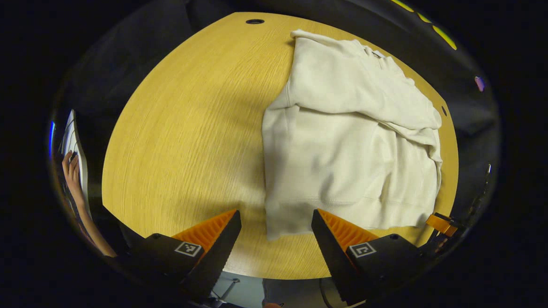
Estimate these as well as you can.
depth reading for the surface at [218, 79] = 0.18 m.
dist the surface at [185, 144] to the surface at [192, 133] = 0.02 m.
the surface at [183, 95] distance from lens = 0.18 m.
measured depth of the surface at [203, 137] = 0.17 m.
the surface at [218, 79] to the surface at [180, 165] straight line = 0.15 m.
